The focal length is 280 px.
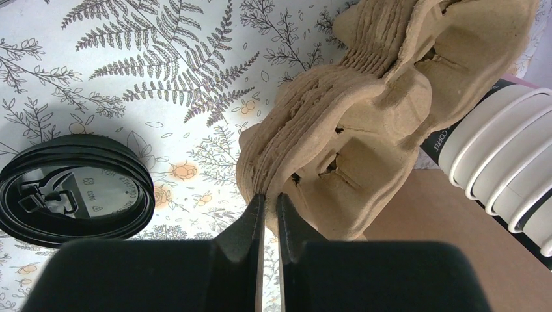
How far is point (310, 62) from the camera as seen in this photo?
0.751 ft

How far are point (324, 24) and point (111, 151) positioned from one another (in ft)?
0.587

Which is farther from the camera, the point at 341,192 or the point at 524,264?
the point at 524,264

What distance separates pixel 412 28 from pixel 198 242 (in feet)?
0.528

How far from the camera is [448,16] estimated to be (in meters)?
0.179

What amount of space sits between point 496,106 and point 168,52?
0.733ft

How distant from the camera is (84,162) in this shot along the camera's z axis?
0.171m

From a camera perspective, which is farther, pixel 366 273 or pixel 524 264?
pixel 524 264

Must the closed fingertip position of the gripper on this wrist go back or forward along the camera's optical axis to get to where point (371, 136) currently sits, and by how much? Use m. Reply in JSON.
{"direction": "forward", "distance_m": 0.029}

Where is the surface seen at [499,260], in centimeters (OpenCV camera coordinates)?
(25.3, 11.6, 31.5)

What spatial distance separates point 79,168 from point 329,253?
202 millimetres

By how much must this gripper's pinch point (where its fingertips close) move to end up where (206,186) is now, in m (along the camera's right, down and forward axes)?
(-0.067, 0.008, 0.123)

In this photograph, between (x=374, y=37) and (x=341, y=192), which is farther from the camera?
(x=341, y=192)

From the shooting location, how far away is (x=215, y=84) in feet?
0.688

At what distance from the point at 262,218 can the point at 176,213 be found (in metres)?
0.204

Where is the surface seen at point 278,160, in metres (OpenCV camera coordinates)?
(0.000, 0.001, 0.142)

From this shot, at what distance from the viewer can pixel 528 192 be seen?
0.165 meters

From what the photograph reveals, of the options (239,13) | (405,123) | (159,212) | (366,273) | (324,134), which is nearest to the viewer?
(366,273)

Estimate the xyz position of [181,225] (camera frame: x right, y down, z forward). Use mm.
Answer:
(-101, 71, 295)

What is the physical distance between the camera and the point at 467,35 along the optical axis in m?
0.182

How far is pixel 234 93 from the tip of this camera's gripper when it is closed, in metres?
0.105

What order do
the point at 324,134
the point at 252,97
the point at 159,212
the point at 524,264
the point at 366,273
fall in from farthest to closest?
1. the point at 524,264
2. the point at 159,212
3. the point at 252,97
4. the point at 324,134
5. the point at 366,273

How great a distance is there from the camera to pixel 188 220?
0.293m

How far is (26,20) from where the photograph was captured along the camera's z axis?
146mm

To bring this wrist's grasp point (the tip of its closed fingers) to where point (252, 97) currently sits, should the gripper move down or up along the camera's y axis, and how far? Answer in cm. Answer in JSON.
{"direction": "up", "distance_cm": 6.9}

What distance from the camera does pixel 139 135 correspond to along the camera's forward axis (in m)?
0.211

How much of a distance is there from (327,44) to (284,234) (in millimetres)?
183
